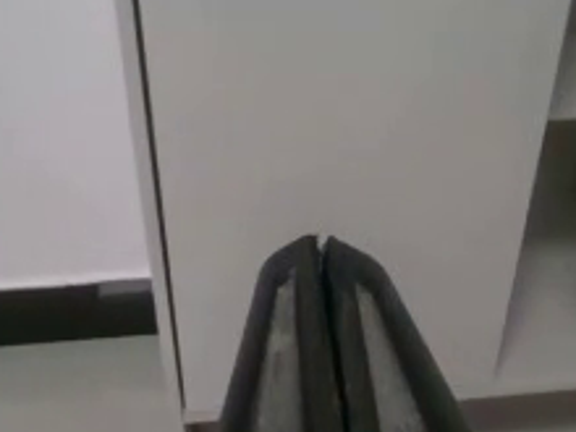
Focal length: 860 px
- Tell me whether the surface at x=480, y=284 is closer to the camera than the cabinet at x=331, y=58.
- nope
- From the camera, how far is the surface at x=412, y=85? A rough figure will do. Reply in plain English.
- That's 52 centimeters.
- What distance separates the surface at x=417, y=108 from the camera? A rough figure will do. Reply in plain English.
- 53 centimeters, roughly.
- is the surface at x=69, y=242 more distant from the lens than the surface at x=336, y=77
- yep
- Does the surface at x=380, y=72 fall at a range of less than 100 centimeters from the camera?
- yep
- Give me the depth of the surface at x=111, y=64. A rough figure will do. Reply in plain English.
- It's 75 centimeters away.
